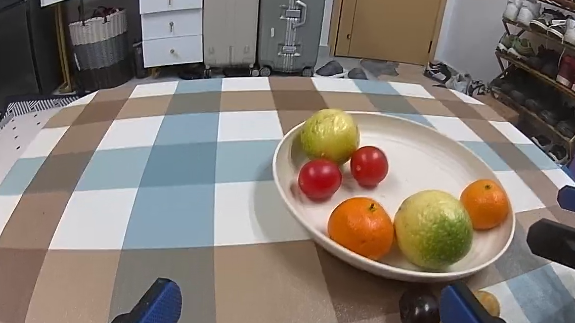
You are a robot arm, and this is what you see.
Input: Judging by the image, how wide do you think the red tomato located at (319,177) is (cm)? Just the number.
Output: 3.5
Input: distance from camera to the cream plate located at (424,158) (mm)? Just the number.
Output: 314
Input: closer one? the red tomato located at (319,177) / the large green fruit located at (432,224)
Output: large green fruit
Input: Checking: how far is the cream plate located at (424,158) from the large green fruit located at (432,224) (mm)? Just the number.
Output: 145
